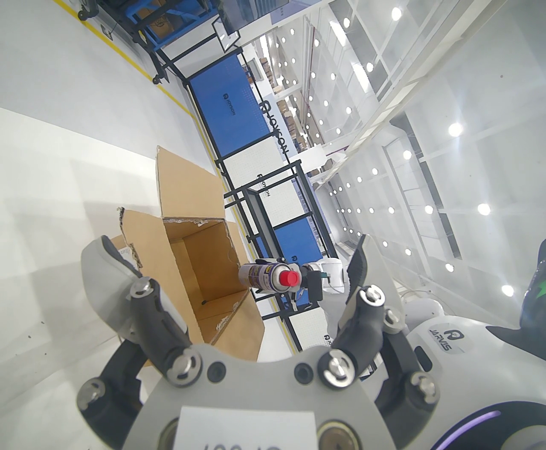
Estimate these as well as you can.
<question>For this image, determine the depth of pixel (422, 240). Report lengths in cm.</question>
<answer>488.3 cm.</answer>
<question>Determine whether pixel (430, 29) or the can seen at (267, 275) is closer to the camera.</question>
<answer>The can seen at (267, 275).</answer>
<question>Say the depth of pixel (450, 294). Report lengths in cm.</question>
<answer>443.5 cm.</answer>
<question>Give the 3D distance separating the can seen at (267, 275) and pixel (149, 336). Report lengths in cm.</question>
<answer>39.4 cm.</answer>
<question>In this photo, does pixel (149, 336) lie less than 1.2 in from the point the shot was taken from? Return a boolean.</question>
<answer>False</answer>
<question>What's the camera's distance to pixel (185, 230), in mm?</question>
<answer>532 mm.</answer>
